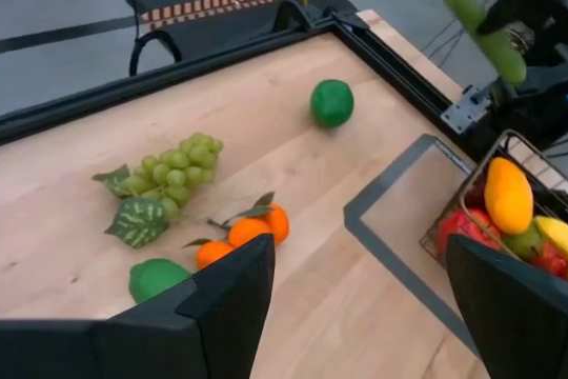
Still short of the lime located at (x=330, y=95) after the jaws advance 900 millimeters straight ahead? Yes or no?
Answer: no
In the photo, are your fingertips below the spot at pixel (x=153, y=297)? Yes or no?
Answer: no
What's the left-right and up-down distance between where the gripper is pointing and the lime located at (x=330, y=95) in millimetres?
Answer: 7 millimeters left, then 19 millimeters up
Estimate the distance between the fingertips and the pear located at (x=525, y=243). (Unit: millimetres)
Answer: approx. 412 millimeters
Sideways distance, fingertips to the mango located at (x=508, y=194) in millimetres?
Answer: 224 millimeters right
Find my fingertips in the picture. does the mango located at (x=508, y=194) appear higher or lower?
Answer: higher
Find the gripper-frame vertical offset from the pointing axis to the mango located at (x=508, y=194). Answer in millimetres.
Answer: 97 millimeters down
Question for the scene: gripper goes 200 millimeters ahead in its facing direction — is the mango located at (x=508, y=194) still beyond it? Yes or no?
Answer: yes
